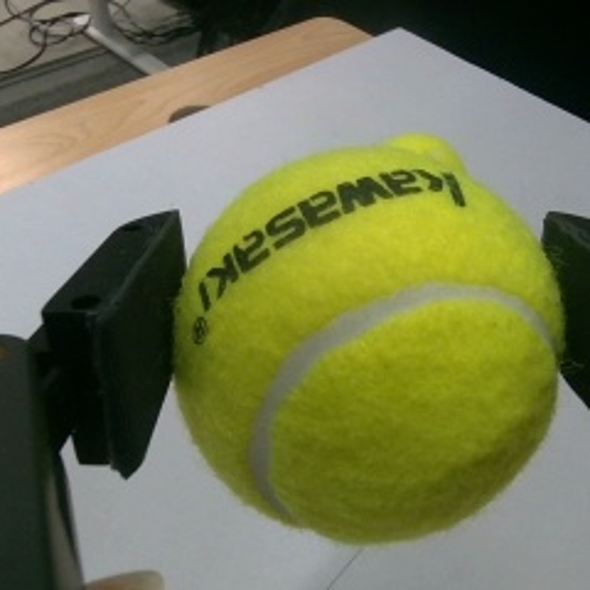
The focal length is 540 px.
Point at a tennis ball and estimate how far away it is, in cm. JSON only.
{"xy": [367, 313], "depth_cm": 6.0}
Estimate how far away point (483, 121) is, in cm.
45.8
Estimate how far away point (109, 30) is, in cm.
185.4
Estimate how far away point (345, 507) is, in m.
0.067
